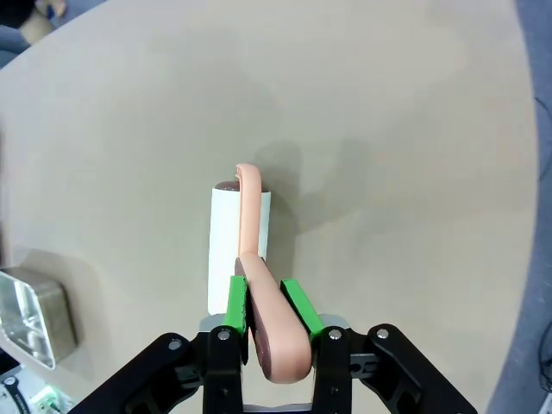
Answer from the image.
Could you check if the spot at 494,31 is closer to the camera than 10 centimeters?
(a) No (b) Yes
(a) No
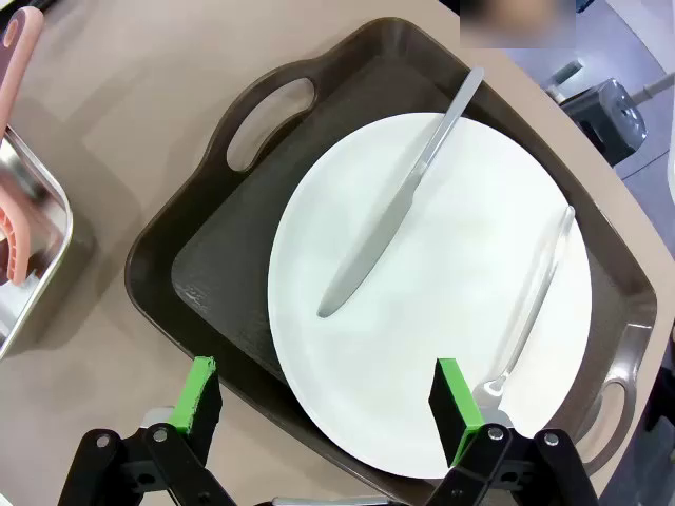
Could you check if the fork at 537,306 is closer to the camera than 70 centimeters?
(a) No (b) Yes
(b) Yes
